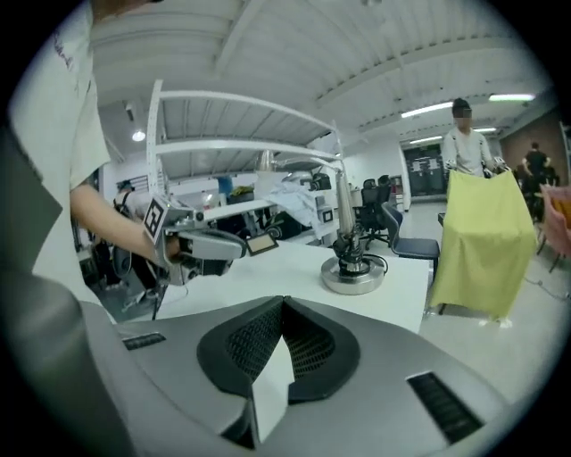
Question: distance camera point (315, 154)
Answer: Point (315, 154) lies at roughly 4.1 feet from the camera.

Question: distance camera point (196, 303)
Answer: Point (196, 303) lies at roughly 1.0 feet from the camera.

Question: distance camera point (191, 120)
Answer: Point (191, 120) lies at roughly 2.7 feet from the camera.

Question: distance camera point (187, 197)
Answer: Point (187, 197) lies at roughly 17.7 feet from the camera.

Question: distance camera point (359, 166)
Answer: Point (359, 166) lies at roughly 13.9 feet from the camera.

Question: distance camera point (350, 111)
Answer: Point (350, 111) lies at roughly 7.8 feet from the camera.

